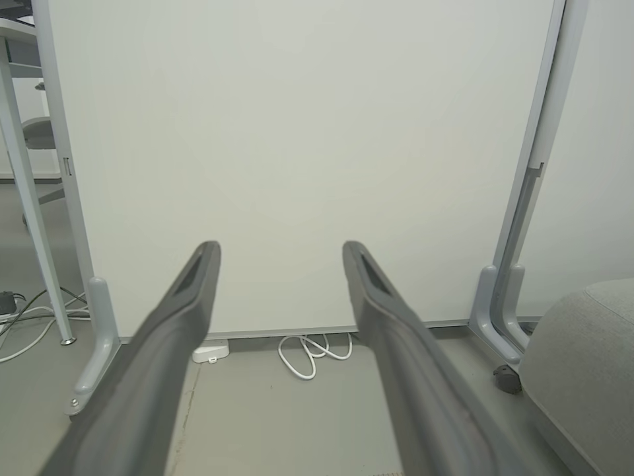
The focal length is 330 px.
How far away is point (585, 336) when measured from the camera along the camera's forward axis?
1.749ft

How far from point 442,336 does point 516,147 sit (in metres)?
0.545

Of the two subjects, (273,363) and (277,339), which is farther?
(277,339)

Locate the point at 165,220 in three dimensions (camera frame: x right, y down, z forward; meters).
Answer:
(-0.331, -0.038, 0.681)

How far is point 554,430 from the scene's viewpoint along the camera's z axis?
584mm

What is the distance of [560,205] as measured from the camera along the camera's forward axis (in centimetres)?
82.8

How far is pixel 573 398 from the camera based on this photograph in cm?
54.1

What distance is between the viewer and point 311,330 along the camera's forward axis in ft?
2.788

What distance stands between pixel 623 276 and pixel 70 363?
1.533m

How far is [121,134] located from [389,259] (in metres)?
0.655

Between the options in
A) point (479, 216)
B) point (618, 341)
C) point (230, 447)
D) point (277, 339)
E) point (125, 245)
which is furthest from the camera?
point (277, 339)

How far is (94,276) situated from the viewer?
2.300ft

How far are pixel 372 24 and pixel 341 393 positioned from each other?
78.5cm

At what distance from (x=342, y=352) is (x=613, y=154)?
2.714ft

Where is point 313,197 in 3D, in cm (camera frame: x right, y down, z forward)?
(-0.7, -9.1, 71.6)

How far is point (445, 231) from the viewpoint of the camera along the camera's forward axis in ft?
2.640

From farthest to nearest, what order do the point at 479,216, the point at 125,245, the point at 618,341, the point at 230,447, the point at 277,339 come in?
the point at 277,339 → the point at 479,216 → the point at 125,245 → the point at 230,447 → the point at 618,341

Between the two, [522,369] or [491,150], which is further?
[491,150]

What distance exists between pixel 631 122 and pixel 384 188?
609 mm

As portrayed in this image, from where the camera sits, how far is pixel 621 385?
1.541ft

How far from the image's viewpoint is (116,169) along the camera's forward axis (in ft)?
2.046

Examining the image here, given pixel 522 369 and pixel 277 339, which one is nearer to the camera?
pixel 522 369

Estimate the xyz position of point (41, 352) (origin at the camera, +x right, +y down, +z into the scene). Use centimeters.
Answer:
(-74.7, 31.2, 80.5)
